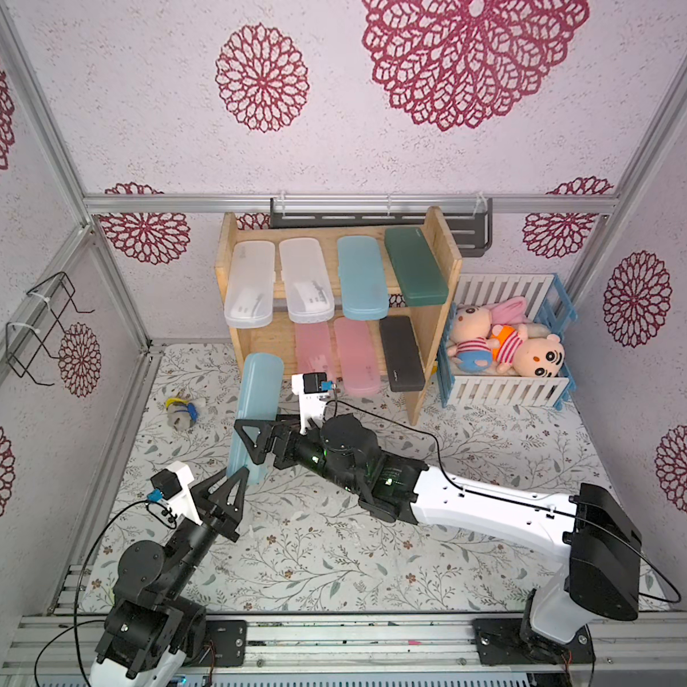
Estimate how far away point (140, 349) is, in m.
1.272
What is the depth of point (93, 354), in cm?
103.2
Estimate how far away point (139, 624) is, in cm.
55.3
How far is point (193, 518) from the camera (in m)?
0.605
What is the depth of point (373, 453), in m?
0.547
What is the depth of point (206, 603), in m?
0.801
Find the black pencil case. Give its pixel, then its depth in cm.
(403, 360), 89.6 cm
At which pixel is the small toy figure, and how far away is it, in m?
(181, 415), 1.018 m
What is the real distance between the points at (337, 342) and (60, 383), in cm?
59.8
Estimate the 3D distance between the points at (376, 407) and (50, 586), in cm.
80.7
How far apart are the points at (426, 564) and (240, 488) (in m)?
0.425
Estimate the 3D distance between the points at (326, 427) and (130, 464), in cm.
65.2
